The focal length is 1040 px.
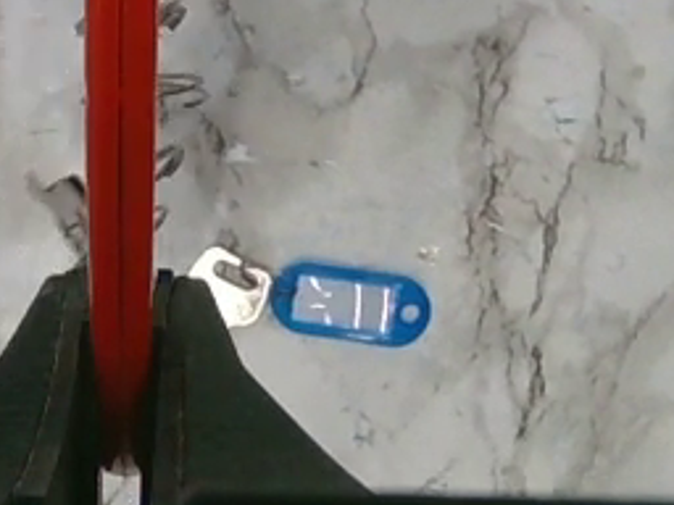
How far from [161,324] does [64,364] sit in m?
0.02

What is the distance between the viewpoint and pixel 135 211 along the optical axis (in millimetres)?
107

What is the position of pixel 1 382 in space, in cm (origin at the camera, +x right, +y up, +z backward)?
(-3.3, -1.3, -10.0)

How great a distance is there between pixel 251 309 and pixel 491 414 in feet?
0.27

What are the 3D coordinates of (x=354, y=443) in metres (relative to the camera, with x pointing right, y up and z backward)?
(0.004, -0.060, -0.334)

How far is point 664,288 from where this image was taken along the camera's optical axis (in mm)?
331

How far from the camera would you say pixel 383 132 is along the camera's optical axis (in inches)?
12.19

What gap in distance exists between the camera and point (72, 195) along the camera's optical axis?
0.30 meters

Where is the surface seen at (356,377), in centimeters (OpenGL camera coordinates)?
(0.5, -3.8, -32.8)

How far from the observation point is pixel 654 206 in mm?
324

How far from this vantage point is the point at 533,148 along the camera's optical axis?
315 millimetres

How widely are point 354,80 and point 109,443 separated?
0.20 m

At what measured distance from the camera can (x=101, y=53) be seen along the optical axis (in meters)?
0.10

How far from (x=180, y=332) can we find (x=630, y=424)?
25.1 centimetres

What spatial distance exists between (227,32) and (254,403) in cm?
21.4

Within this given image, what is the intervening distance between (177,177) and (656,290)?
0.15 m

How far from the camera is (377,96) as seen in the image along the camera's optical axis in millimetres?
307

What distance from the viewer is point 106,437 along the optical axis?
11.1cm
